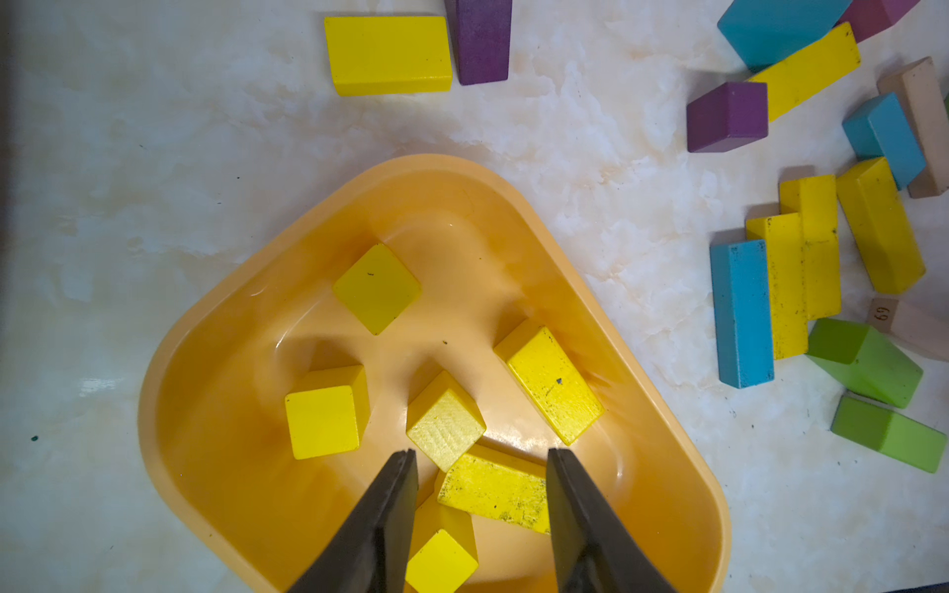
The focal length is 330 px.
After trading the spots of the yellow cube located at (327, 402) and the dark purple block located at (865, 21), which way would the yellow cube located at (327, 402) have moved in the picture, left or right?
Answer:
Right
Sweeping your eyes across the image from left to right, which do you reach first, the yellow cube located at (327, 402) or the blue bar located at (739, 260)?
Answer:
The yellow cube
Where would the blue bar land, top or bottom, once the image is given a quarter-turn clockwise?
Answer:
Bottom
